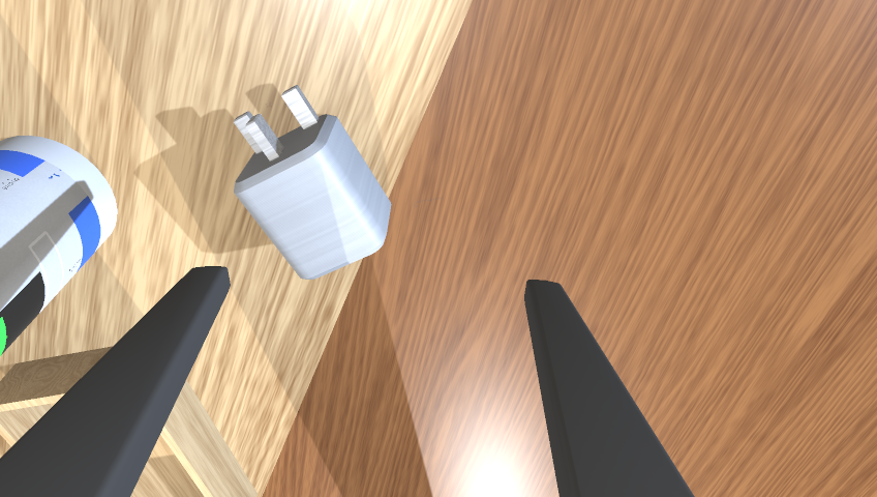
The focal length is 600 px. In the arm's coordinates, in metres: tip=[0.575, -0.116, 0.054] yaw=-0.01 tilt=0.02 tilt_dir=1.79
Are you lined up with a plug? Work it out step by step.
Plug: pixel (311, 191)
Where the gripper would land: (407, 102)
Error right in the picture: about -0.031 m
Error up in the picture: about -0.020 m
Picture right, in the arm's axes = (cos(yaw), sin(yaw)) = (cos(-0.01), sin(-0.01)) = (1.000, -0.010)
Picture up, in the arm's axes = (-sin(yaw), cos(yaw)) = (0.010, 1.000)
Move = error right * picture right + error up * picture up = -0.031 * (1.000, -0.010) + (-0.020) * (0.010, 1.000) = (-0.031, -0.020) m
New position = tip + move = (0.575, -0.116) + (-0.031, -0.020) = (0.544, -0.136) m
Distance to move = sqrt((-0.031)^2 + (-0.020)^2) = 0.037 m
Lined up (within 0.02 m)? 0.037 >= 0.02, so no
